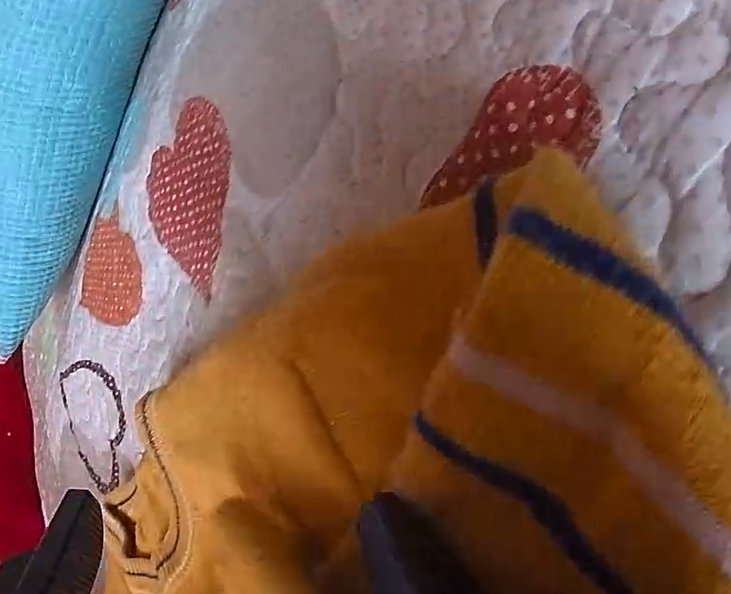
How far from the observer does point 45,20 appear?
0.851 ft

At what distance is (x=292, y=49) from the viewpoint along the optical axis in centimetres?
19.5

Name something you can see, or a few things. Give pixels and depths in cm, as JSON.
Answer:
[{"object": "striped sleeve", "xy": [594, 390], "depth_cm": 7.8}]

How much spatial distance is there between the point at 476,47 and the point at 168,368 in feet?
0.719

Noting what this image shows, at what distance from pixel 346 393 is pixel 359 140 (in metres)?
0.074

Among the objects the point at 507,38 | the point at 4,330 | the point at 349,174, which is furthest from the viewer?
the point at 4,330

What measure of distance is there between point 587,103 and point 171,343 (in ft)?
0.751

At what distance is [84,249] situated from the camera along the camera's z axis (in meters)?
0.406

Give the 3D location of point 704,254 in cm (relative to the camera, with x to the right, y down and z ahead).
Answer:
(5.9, -0.9, 8.6)

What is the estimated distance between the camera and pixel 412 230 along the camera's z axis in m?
0.127

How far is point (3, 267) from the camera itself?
357mm

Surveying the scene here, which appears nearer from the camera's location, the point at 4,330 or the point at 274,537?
the point at 274,537

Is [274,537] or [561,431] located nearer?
[561,431]

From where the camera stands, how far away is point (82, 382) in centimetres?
38.0

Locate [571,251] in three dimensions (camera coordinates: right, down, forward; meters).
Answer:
(0.031, -0.007, 0.080)

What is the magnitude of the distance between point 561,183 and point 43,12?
0.303 metres

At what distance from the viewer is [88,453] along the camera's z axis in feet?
1.259

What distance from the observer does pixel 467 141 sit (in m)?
0.133
